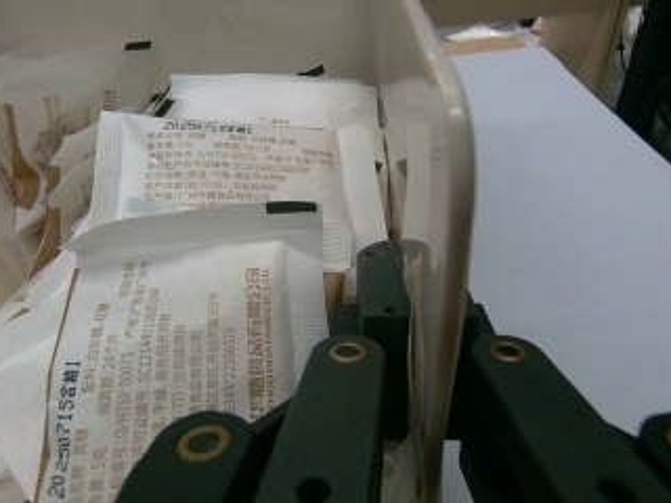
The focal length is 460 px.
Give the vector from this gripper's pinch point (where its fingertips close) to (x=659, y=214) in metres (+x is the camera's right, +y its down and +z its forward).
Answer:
(0.131, -0.025, 0.085)

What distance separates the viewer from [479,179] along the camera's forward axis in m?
0.236

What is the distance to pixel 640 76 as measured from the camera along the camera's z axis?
115.8cm

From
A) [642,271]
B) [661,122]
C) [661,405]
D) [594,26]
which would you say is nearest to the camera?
[661,405]

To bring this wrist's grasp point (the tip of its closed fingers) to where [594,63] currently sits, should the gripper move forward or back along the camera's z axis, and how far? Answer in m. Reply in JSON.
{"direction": "forward", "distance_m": 1.467}

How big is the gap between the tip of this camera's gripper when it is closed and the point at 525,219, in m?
0.123

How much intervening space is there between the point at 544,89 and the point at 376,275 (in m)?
0.276

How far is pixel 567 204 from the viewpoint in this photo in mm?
210

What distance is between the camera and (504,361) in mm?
68

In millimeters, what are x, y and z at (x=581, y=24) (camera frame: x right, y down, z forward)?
(908, -840, 1618)

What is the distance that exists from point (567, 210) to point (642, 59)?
125.9 cm

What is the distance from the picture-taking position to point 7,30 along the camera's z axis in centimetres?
14.5

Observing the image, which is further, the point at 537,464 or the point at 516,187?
the point at 516,187

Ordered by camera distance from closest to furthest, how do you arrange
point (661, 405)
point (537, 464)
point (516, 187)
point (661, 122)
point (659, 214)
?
1. point (537, 464)
2. point (661, 405)
3. point (659, 214)
4. point (516, 187)
5. point (661, 122)

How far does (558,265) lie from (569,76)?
0.196 metres

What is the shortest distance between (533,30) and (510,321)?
7.321ft

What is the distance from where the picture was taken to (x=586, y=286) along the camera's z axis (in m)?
0.173

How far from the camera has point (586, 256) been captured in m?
0.184

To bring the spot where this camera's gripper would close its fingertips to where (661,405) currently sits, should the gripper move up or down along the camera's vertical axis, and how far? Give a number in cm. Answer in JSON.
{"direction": "down", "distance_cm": 3.9}

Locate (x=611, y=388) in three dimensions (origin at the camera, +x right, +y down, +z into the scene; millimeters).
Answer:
(89, 44, 141)

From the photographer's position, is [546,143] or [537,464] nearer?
[537,464]

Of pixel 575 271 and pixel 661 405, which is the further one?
pixel 575 271

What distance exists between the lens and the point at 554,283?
6.93 inches

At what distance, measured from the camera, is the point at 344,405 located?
0.060 meters

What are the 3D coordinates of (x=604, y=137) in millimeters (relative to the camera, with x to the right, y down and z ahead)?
(152, -65, 247)

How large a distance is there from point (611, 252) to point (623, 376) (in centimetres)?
6.1
